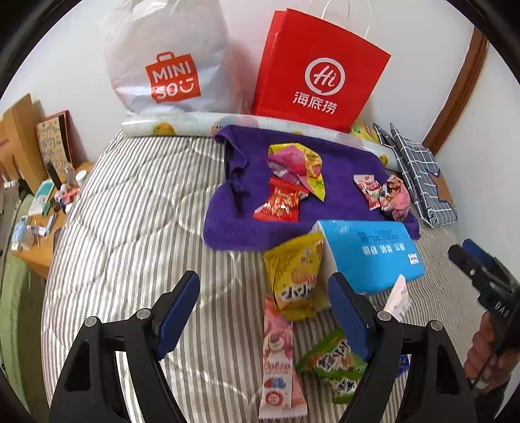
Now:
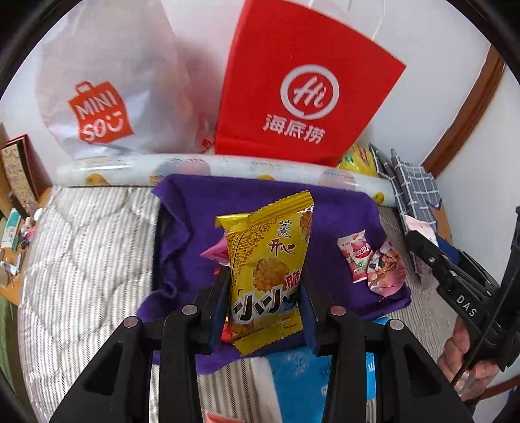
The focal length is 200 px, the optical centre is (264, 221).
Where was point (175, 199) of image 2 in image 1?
[234, 140]
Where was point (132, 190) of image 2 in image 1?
[192, 139]
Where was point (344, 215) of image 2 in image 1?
[357, 166]
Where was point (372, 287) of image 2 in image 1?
[385, 209]
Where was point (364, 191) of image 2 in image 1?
[371, 151]
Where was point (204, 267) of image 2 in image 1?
[260, 183]
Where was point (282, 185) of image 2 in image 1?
[309, 139]
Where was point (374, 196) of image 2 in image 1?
[379, 156]
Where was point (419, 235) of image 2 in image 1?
moved
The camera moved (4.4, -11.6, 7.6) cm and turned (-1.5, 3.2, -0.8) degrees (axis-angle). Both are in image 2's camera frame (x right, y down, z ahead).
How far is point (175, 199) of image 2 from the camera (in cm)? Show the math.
In image 1: (234, 140)
Lens distortion: too large to triangulate
Depth by eye ≈ 22.4 cm
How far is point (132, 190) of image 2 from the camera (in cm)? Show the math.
In image 1: (192, 139)
Lens distortion: too large to triangulate
Depth by eye ≈ 24.2 cm
